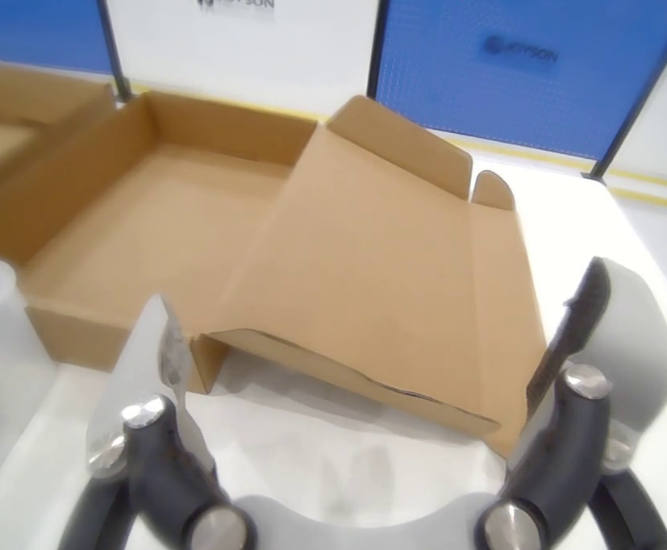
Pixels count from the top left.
Between point <554, 301> and point <347, 16>, the one that lies farther from the camera is point <347, 16>.
Looking at point <538, 252> and point <94, 467>, what sits nearer the lens is point <94, 467>.
The camera sees point <320, 60> at a depth of 218.4 cm.
In this image, the depth of point <494, 400> is roughly 28.9 cm.
Point <457, 22> is at a depth of 192.1 cm.
Straight-line distance, point <320, 60> to point <457, 22>: 76.6 cm.
